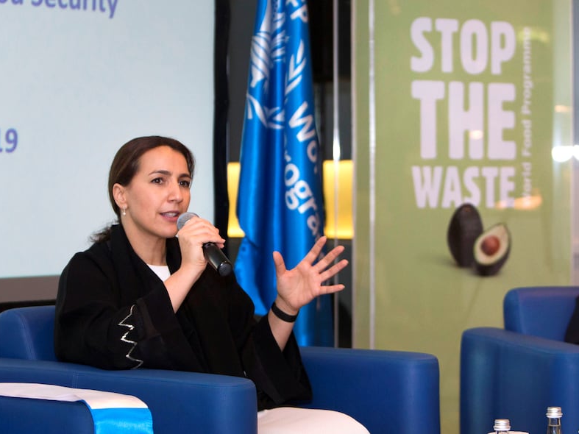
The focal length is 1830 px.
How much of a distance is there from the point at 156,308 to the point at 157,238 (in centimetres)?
59

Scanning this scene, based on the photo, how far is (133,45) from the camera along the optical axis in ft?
24.5

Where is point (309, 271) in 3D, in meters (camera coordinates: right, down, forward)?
(0.06, 0.15, 5.12)

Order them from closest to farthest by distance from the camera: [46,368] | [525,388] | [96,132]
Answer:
1. [46,368]
2. [525,388]
3. [96,132]

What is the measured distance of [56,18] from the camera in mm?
7040

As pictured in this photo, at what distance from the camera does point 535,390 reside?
5.66m

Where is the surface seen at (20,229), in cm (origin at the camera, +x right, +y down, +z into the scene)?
(-101, 5, 689)

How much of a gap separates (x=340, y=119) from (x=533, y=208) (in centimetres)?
105

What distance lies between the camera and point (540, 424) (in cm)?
566

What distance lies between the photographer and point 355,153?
833 cm

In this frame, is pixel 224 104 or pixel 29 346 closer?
pixel 29 346

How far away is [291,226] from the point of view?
780cm

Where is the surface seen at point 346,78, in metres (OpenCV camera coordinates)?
(0.26, -0.63, 8.34)

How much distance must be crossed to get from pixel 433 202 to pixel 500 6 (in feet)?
3.22

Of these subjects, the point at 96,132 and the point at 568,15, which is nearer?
the point at 96,132

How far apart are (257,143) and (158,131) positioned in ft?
1.52

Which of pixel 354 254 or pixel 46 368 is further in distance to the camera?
pixel 354 254

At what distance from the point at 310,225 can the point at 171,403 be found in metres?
3.89

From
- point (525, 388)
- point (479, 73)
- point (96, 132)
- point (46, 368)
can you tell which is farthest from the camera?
point (479, 73)

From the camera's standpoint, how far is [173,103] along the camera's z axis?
25.2ft

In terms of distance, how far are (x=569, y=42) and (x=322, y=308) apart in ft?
5.78

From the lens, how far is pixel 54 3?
704cm

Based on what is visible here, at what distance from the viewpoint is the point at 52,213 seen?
23.0 feet
